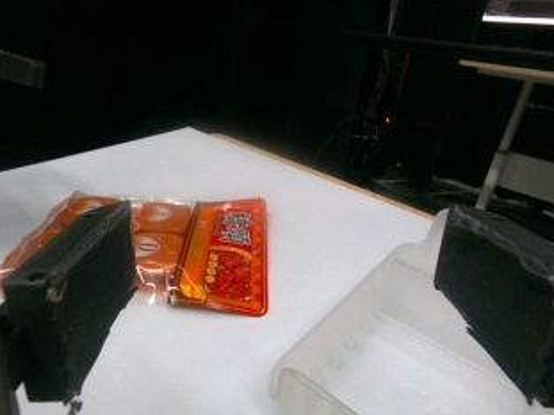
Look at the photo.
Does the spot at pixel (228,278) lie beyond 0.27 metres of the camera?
Yes
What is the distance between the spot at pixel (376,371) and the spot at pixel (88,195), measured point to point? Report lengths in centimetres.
40.6 centimetres
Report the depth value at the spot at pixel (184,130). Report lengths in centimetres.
75.8 centimetres
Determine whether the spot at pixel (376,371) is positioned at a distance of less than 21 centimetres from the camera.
No
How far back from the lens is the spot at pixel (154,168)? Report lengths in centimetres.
58.9 centimetres
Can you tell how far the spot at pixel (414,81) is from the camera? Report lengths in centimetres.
214.3 centimetres
